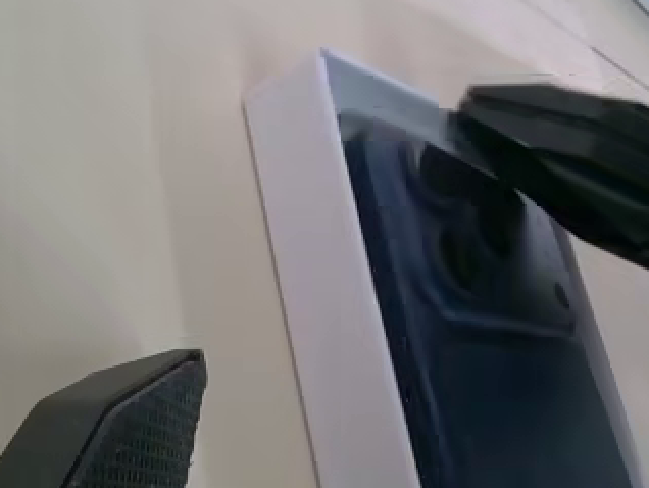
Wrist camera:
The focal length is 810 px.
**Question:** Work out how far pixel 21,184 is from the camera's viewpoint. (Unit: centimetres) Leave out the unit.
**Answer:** 12.8

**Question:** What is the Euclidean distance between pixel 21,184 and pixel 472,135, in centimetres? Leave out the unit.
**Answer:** 9.7

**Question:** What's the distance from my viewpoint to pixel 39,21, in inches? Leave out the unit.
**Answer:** 5.7

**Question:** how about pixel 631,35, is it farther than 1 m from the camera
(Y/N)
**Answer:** N

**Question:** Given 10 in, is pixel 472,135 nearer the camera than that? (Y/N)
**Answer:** Y

